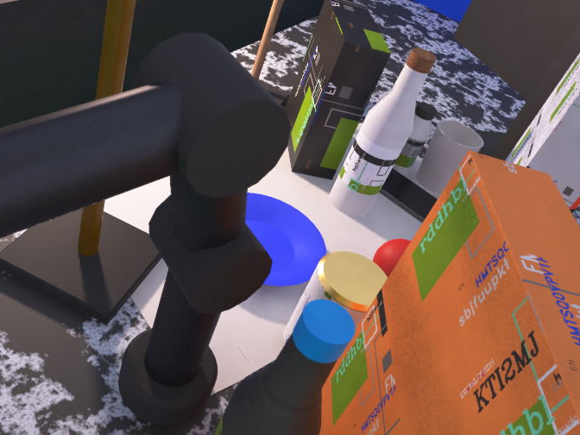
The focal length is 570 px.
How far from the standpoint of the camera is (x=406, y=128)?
71.1 centimetres

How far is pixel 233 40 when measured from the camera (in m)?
1.330

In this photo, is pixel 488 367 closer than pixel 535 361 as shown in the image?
No

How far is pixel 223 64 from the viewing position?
295 millimetres

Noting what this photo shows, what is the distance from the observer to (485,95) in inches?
51.35

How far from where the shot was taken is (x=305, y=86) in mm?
835

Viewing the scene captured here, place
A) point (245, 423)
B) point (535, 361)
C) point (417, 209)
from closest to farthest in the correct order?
1. point (535, 361)
2. point (245, 423)
3. point (417, 209)

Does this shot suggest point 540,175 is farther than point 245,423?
Yes

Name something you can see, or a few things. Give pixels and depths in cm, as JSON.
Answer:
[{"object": "bottle", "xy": [381, 139], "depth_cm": 71.6}, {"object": "box", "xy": [333, 86], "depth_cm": 74.2}, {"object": "cup", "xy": [446, 154], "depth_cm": 86.3}]

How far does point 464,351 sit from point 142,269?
36.3 cm

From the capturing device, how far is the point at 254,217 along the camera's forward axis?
0.713 meters

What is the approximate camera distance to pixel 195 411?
0.479 metres

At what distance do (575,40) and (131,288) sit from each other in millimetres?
769

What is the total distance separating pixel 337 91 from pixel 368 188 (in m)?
0.134

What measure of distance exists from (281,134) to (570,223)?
17.2 centimetres

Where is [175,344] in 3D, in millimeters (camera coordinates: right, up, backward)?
(-87, -97, -432)

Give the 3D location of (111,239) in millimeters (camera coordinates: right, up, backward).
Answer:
(-188, -23, -594)

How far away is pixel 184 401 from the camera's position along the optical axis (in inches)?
18.19
